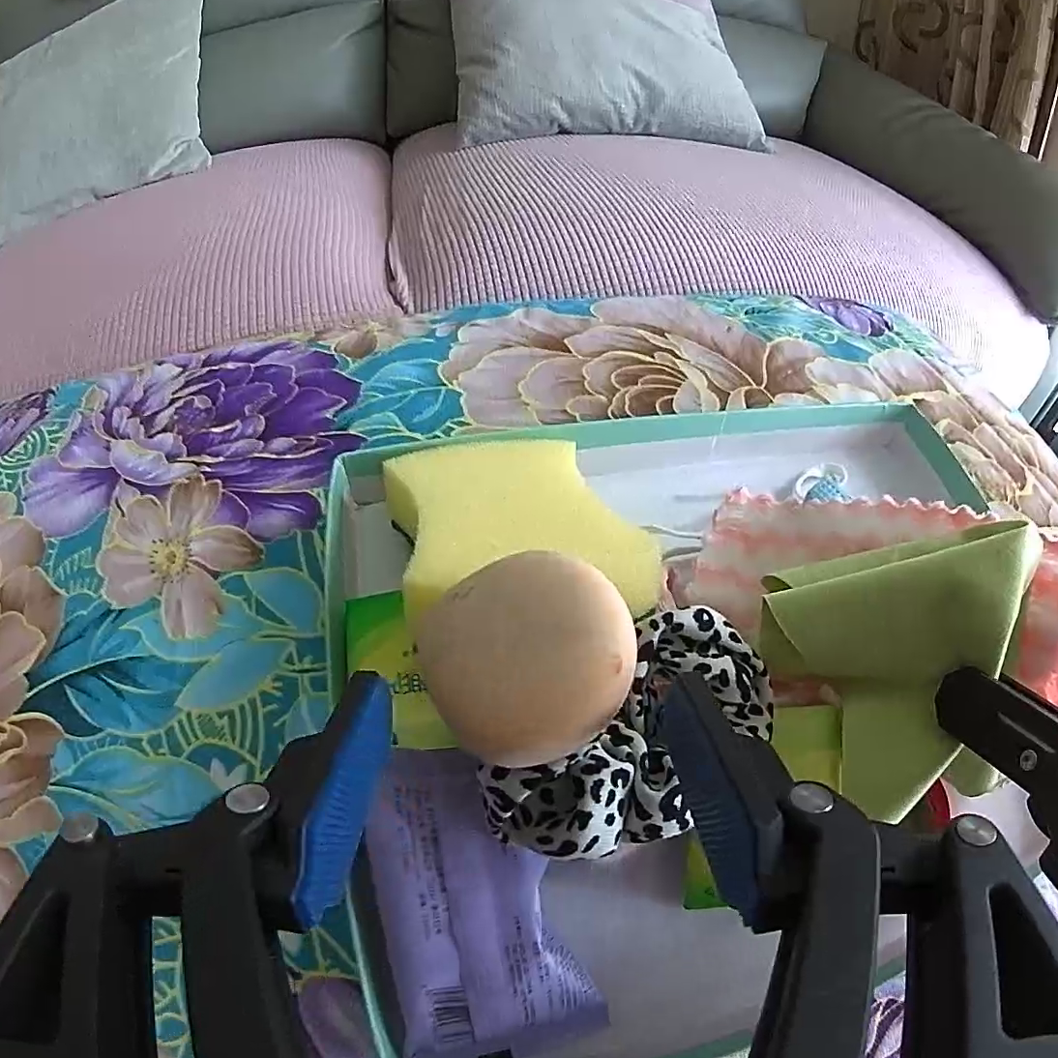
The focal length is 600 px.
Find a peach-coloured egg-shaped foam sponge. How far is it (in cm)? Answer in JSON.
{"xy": [527, 652], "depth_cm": 12.4}
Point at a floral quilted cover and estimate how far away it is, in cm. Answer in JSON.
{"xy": [44, 545], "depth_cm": 22.8}
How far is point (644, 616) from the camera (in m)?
0.172
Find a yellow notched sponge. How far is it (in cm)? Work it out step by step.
Pixel: (517, 516)
Endpoints: (406, 537), (626, 520)
Span in pixels = sqrt((626 - 406)^2 + (537 - 520)^2) = 221 px
Actual span ≈ 6.8 cm
Depth = focal length * actual span / span in pixels = 600 * 6.8 / 221 = 18.5 cm
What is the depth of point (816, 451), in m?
0.273
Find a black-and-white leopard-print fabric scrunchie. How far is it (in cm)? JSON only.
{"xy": [624, 787], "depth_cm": 13.4}
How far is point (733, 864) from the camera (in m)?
0.073
